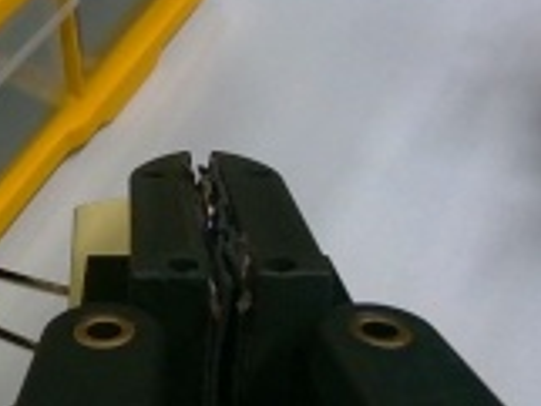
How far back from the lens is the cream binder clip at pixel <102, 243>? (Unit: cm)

I'd say 10 cm.

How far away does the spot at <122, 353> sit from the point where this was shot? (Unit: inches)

Looks like 3 in.

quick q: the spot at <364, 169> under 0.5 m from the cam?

Yes.

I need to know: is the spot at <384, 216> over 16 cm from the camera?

Yes.

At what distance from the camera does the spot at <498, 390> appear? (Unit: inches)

Its depth is about 13 in.

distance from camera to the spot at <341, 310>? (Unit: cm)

8 cm or so.

